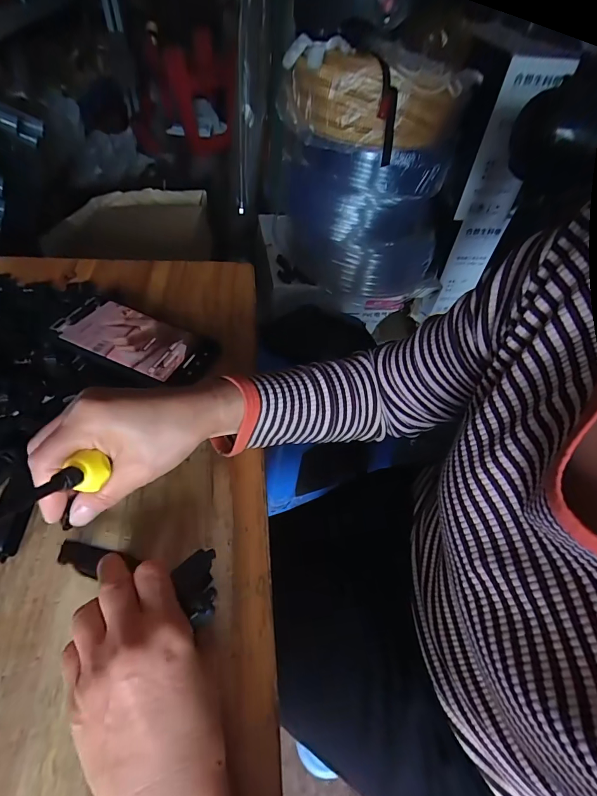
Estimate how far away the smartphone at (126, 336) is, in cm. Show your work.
Edges: (67, 315), (208, 372)
True span parallel to the image plane ≈ 15.8 cm
Span in pixels = √((208 − 67)² + (372 − 315)²) = 152 px
Focal length ≈ 390 px
Depth = focal length × true span / span in pixels = 390 × 15.8 / 152 = 40.5 cm
